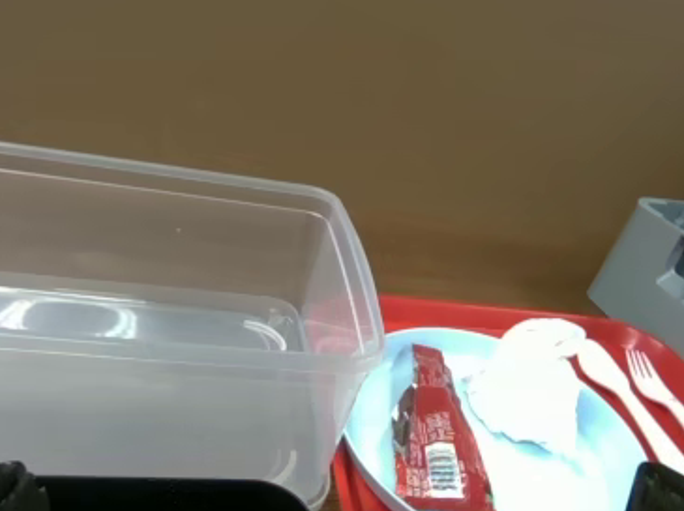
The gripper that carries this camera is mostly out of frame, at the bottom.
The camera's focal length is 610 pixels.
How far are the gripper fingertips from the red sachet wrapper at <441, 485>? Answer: 24.1 centimetres
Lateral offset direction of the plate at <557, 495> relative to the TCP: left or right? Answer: right
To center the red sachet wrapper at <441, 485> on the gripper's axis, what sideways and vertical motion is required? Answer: 5.5 centimetres right, 16.5 centimetres down
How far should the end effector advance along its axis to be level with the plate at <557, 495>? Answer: 18.0 centimetres
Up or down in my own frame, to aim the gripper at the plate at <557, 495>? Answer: down
